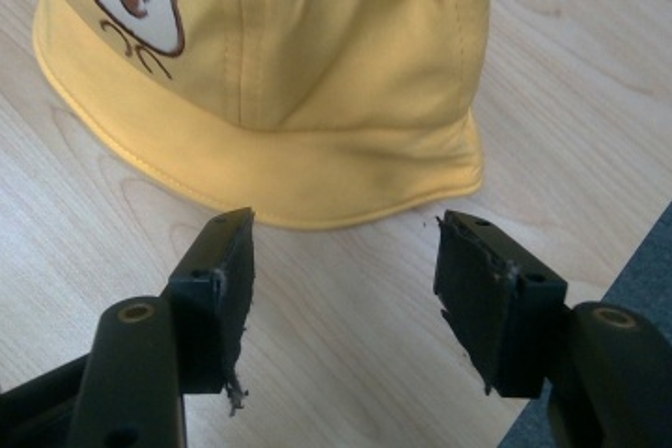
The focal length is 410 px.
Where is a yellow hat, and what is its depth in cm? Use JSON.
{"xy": [282, 105], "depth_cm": 13.6}
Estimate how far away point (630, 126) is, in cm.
21.5
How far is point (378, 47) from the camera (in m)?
0.12
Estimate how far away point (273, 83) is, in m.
0.12
